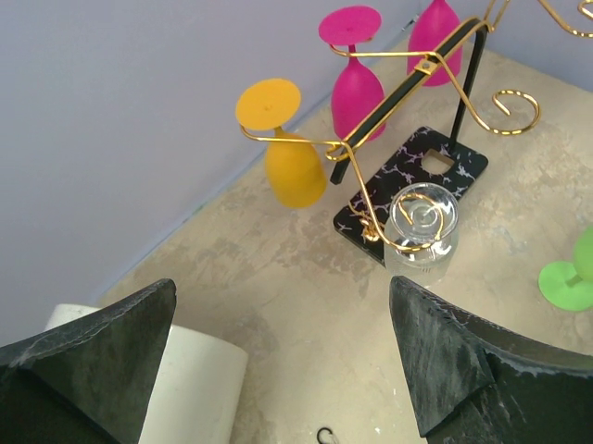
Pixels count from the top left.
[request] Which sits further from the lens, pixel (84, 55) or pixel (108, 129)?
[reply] Pixel (108, 129).
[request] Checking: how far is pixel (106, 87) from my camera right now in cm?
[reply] 47.2 cm.
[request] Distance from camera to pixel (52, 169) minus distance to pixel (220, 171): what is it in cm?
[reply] -21.9 cm.
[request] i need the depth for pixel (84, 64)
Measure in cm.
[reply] 44.0 cm.
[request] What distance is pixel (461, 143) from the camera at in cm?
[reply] 66.0 cm.
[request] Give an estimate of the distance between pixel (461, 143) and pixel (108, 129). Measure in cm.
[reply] 58.9 cm.
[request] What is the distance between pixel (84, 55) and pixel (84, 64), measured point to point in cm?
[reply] 1.0 cm.
